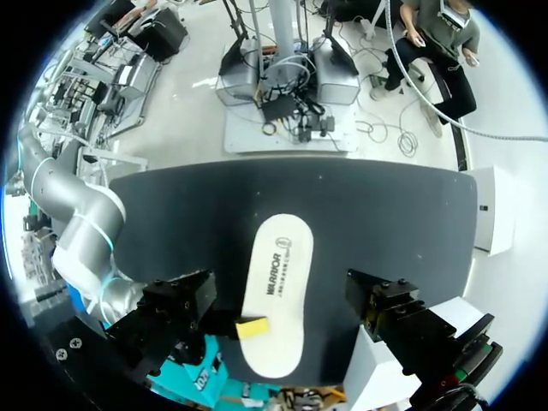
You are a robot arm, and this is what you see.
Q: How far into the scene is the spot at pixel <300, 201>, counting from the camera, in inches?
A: The camera is separated from the spot at pixel <300, 201> by 13.6 inches.
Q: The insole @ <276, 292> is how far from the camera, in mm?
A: The distance between the lens and the insole @ <276, 292> is 194 millimeters.
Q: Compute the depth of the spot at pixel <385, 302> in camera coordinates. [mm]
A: From the viewpoint of this photo, the spot at pixel <385, 302> is 60 millimeters away.
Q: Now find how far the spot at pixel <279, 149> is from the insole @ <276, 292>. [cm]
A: The spot at pixel <279, 149> lies at a distance from the insole @ <276, 292> of about 92.2 centimeters.
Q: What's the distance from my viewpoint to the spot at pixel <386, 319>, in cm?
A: From the viewpoint of this photo, the spot at pixel <386, 319> is 5.6 centimeters away.
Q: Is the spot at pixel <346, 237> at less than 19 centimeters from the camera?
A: No
